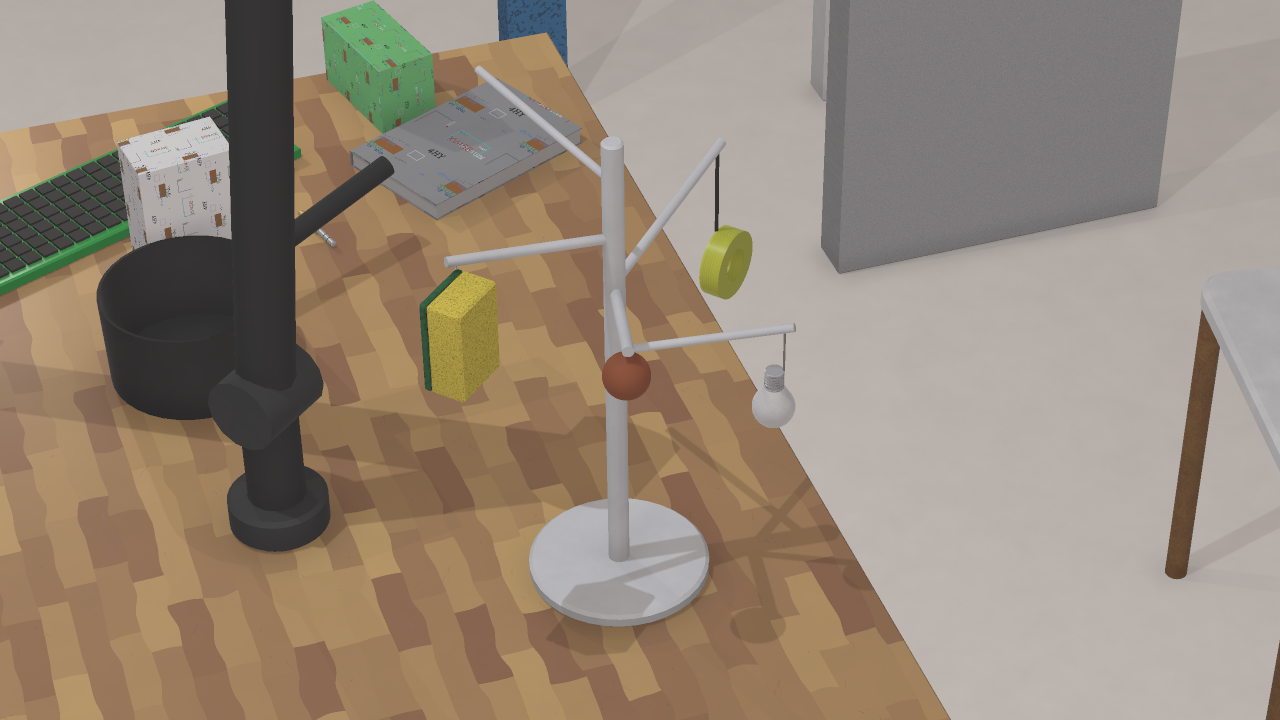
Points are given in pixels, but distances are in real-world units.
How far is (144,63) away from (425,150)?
1749 mm

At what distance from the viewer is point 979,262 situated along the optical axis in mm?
4242

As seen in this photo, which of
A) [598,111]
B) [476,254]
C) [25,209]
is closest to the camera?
[476,254]

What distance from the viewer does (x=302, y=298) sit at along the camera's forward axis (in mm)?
2887

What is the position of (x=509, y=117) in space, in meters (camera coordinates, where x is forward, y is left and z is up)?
(3.106, 0.140, 0.260)

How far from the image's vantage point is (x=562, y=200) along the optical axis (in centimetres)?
301.7

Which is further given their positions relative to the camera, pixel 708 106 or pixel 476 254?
pixel 708 106

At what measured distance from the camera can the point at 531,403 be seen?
9.034 feet

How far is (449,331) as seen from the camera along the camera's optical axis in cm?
225.9

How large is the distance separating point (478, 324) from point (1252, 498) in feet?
5.972

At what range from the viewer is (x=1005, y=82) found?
4.105 m

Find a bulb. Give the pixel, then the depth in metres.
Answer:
[773,399], 2.403 metres

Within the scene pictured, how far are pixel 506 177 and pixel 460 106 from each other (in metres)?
0.128

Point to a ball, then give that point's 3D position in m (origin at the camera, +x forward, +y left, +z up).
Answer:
(626, 376), at (2.303, 0.011, -0.013)

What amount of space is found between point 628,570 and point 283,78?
1.816 feet

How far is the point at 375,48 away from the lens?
3.101 meters

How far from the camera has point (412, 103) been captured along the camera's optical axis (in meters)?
3.114

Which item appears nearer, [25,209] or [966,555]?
[25,209]

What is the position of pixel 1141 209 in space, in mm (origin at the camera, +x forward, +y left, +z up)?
(4336, -752, 226)
